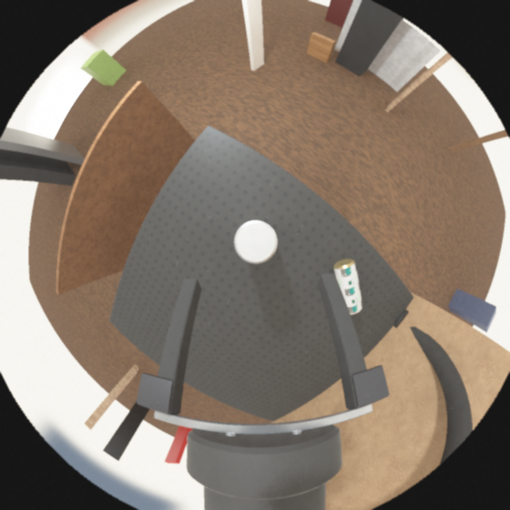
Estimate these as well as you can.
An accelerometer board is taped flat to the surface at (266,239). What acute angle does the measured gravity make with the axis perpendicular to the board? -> 0 deg.
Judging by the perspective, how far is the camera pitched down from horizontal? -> 80 deg.
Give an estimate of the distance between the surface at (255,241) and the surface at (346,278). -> 0.226m.
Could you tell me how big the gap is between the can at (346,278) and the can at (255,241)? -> 0.153m.
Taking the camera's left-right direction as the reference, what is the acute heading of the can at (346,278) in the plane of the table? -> 70 deg.
